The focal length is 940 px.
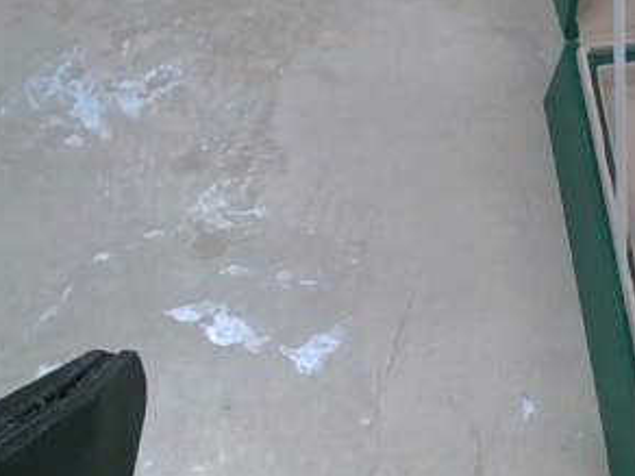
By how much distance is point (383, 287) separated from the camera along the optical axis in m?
0.382

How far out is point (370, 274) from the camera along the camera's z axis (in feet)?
1.259

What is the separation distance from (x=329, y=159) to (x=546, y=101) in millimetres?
96

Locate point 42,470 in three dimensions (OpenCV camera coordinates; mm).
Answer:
(-32, 27, 114)

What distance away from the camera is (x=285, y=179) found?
39.8cm

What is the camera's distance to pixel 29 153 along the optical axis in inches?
16.18

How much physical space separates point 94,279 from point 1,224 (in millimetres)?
47

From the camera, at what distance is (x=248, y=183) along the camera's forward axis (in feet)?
1.307

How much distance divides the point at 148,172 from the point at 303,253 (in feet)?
0.244

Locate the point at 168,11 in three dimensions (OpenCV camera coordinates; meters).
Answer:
(-0.064, -0.100, 0.422)

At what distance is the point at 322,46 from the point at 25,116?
130 mm

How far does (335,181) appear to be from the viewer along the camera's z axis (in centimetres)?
39.5

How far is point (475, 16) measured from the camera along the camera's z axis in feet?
1.340

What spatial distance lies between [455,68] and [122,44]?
146mm

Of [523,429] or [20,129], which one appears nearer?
[523,429]

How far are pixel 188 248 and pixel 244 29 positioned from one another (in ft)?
0.332

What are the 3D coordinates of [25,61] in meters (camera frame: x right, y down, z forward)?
(-0.125, -0.077, 0.422)

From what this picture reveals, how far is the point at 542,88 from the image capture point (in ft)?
1.303

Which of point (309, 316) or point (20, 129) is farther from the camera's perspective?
point (20, 129)

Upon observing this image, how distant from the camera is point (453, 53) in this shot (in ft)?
1.329

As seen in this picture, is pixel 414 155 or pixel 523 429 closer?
pixel 523 429
